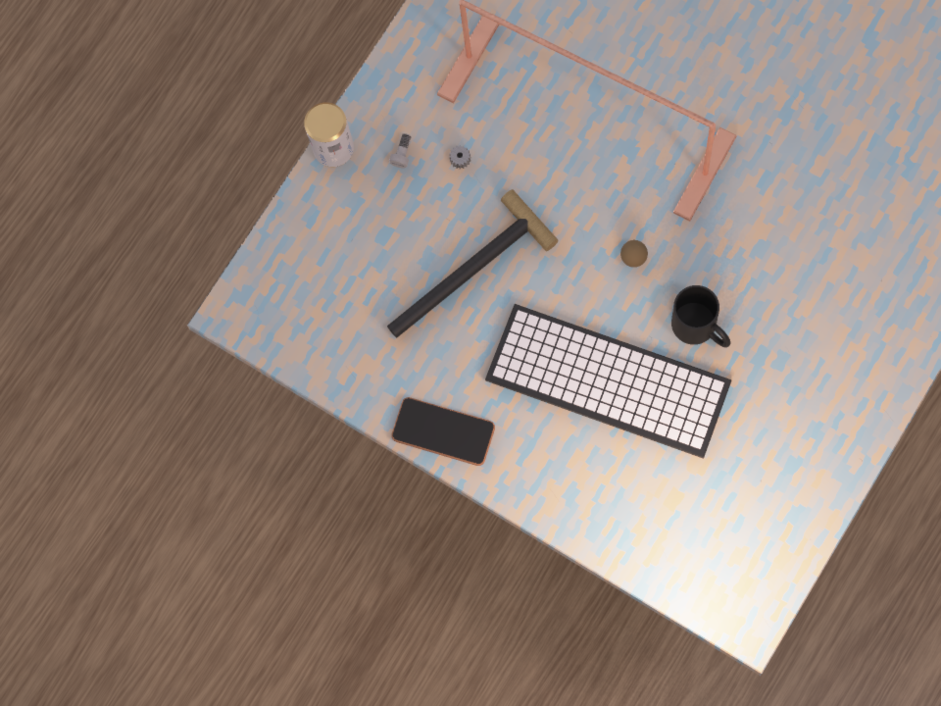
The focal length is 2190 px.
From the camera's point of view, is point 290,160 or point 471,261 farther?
point 290,160

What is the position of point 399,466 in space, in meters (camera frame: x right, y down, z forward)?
(-0.137, 0.218, 4.210)

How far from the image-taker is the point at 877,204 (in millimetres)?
3449

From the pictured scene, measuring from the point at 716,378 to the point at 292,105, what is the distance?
4.529ft

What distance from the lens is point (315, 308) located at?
3.45 meters

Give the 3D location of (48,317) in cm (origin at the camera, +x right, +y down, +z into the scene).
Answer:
(-83.3, -7.1, 432.3)

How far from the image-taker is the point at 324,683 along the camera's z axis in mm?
4111

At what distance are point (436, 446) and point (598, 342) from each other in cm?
29.8

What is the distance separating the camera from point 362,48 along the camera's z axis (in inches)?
174.63

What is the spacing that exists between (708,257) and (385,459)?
3.303 ft

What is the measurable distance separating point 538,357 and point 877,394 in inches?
20.67

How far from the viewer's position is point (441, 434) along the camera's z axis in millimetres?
3381

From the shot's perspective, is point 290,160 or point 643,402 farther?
point 290,160

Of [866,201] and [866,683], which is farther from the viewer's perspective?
[866,683]

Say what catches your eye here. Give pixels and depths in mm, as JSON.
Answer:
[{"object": "hammer", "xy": [479, 261], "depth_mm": 3432}, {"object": "gear", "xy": [462, 160], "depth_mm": 3483}]

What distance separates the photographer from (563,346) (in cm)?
339.8

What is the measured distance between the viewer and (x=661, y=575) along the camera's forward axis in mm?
3316

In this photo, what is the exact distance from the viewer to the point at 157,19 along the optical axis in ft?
14.68
